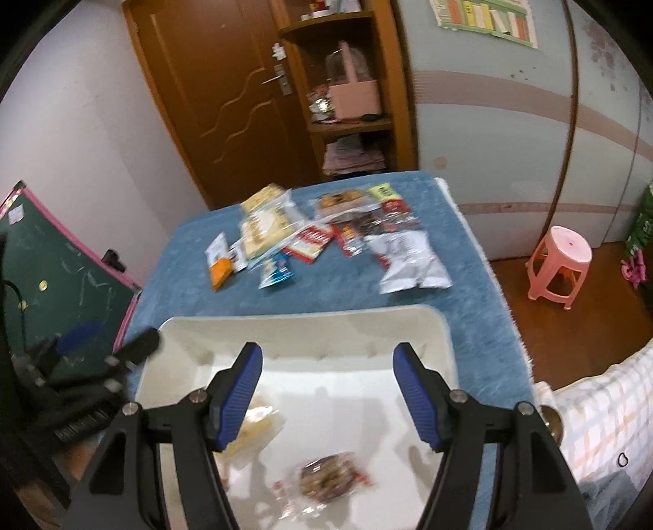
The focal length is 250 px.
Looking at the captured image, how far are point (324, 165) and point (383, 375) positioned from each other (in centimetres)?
104.5

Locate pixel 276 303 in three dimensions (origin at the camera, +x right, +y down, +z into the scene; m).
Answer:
(-0.072, 0.034, 0.353)

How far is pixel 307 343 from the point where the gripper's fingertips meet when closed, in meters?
0.134

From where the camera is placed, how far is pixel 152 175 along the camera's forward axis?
1.057m

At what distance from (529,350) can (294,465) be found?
108.0 centimetres

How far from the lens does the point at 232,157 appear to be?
4.417 ft

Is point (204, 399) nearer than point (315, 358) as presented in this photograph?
Yes

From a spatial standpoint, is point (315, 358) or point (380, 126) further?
point (380, 126)

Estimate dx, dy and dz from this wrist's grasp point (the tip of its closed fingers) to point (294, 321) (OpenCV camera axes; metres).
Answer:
(-0.032, 0.002, 0.103)

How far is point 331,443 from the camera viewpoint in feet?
0.711

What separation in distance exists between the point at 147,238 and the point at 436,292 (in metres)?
1.340

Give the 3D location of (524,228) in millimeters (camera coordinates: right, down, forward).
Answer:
(960, -251, 917)

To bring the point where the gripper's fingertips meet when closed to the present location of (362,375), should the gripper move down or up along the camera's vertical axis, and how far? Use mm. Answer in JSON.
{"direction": "down", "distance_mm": 68}

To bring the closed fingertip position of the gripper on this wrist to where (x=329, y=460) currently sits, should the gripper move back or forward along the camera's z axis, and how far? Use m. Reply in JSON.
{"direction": "forward", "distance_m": 0.057}

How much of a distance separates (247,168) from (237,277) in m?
1.280

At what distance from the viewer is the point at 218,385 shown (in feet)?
0.265

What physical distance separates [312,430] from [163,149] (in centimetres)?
162.5

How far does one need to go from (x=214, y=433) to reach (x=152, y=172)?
5.002 feet

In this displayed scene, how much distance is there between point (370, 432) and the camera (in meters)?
0.216

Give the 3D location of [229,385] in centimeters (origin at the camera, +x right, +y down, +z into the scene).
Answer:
(-3.6, 3.9, 8.2)

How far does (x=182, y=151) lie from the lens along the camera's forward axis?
1.260 m

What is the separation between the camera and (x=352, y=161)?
1.030 meters

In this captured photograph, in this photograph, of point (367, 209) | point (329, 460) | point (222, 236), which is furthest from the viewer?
point (222, 236)

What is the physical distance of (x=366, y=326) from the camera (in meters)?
0.228

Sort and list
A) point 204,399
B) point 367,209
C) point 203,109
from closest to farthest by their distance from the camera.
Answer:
point 204,399
point 367,209
point 203,109

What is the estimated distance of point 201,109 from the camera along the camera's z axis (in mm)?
1076

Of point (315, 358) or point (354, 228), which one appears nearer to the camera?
point (315, 358)
